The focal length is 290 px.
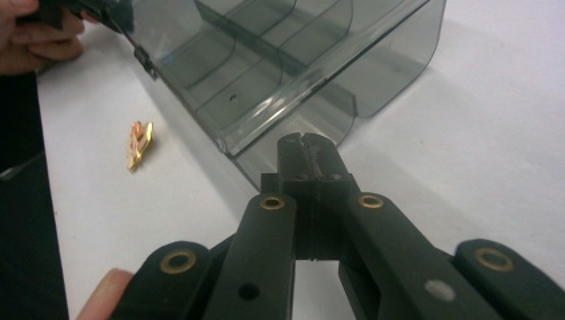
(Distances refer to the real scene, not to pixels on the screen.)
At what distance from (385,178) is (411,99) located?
4.9 cm

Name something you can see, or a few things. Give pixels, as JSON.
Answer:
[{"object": "box wall", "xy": [287, 60]}]

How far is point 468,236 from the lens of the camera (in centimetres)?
11.1

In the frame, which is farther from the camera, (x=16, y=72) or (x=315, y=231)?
(x=16, y=72)

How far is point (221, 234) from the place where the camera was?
14.3 cm

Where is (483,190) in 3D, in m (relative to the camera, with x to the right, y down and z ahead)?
(0.083, 0.013, 0.119)

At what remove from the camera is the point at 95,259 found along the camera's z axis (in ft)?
0.519

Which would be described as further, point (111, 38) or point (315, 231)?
point (111, 38)

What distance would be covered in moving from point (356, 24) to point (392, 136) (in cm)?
9.6

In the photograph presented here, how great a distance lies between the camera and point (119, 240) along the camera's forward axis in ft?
0.525

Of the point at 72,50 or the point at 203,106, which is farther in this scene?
the point at 72,50

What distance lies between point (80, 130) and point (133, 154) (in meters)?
0.083

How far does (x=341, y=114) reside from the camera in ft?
0.511

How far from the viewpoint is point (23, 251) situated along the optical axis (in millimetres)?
278

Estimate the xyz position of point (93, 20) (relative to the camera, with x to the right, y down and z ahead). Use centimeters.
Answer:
(-16.8, -12.5, 25.8)

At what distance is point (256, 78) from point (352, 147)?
0.088 m

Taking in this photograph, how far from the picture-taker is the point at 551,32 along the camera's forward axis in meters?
0.150

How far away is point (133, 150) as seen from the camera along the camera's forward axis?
188 mm
